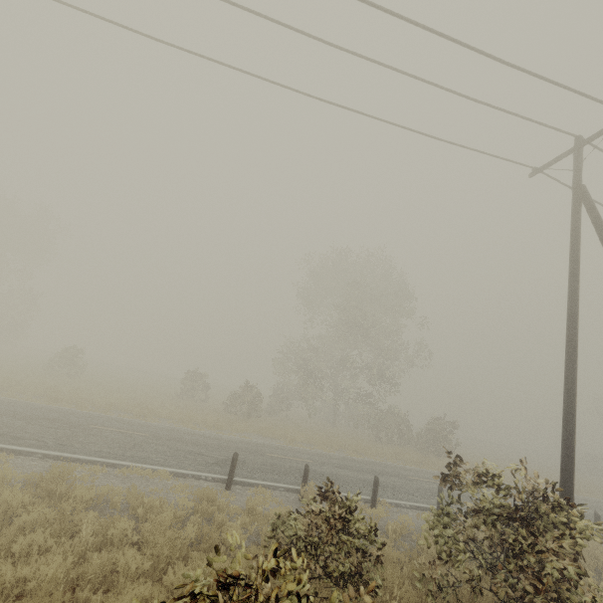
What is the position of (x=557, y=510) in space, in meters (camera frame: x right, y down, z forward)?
(4.14, 3.40, 5.26)

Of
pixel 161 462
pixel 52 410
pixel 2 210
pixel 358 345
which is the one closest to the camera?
pixel 161 462

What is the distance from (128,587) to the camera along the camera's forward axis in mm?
4429

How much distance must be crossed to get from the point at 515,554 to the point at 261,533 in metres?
5.32

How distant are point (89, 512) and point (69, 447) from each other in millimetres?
4857

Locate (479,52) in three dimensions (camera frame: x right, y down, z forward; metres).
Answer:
(3.91, -5.48, 7.02)

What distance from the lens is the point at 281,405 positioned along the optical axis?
3009 cm

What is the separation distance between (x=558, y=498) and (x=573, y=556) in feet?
2.60

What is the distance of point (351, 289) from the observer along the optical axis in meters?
28.5

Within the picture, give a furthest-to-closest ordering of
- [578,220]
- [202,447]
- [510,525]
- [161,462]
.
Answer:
[202,447] > [161,462] > [578,220] > [510,525]

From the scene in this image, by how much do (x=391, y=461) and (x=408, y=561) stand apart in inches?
556

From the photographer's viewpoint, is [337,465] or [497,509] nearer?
[497,509]

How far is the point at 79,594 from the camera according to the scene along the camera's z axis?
4.89 meters

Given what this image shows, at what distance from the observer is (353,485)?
12.8 m

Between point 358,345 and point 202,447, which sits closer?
point 202,447

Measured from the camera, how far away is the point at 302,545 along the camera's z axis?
16.6 feet

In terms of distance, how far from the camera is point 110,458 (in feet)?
32.8

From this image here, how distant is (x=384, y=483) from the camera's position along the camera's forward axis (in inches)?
554

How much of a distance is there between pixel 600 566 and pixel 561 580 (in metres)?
7.74

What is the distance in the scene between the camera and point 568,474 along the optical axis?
773cm

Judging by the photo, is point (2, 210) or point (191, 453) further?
point (2, 210)
